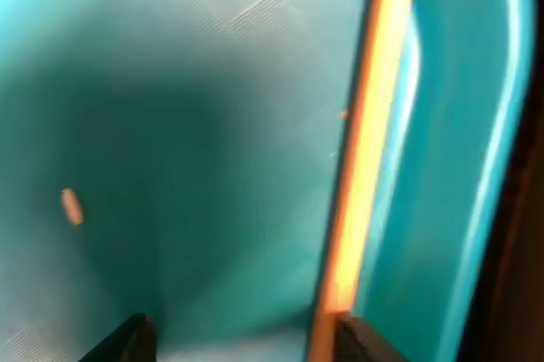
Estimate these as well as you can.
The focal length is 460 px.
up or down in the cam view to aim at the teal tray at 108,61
Up
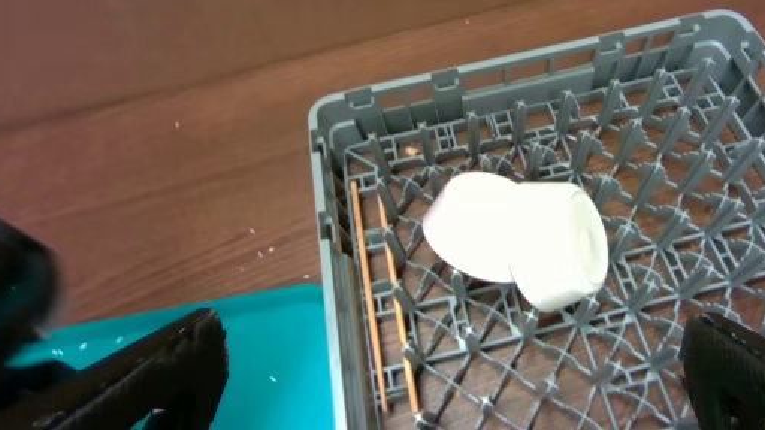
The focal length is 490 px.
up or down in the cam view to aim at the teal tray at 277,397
Down
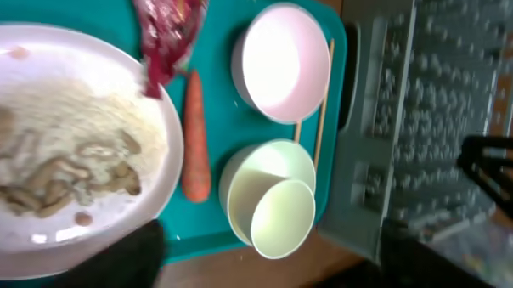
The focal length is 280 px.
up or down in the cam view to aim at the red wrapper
Up
